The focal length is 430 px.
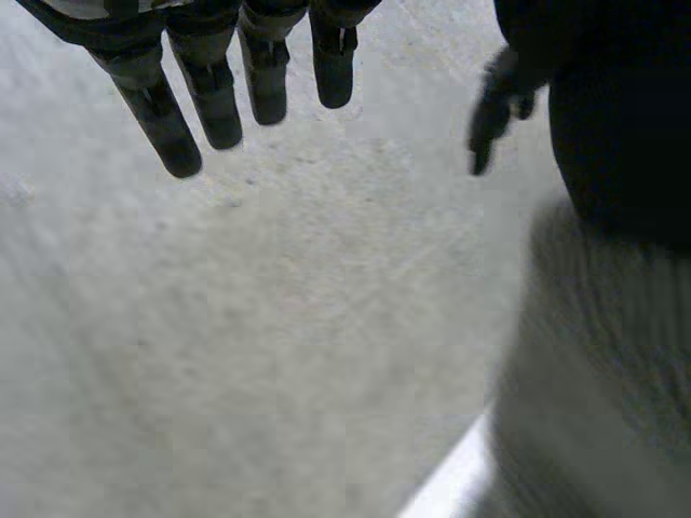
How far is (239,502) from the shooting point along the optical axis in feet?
1.832

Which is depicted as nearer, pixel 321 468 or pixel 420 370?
pixel 321 468

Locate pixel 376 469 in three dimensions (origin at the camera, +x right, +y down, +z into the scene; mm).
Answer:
(46, 323, 657)

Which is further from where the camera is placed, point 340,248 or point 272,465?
point 340,248

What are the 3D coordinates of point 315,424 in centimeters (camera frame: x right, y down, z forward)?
(-4.7, 24.8, 64.5)

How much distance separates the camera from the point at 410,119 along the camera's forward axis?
1068 millimetres

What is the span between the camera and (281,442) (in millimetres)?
612

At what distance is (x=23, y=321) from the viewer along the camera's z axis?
1.754 ft

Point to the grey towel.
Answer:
(605,378)

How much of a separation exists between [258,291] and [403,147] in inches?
20.87

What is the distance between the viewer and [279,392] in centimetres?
64.1

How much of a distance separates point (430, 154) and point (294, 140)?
360 mm

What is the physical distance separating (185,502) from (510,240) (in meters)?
0.871

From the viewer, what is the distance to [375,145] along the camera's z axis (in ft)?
3.174

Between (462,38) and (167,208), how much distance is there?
3.776ft

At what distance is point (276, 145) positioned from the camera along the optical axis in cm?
84.0

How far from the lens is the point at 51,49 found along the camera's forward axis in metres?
0.708

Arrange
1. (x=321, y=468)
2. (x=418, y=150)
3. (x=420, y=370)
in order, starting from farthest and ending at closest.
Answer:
(x=418, y=150) > (x=420, y=370) > (x=321, y=468)
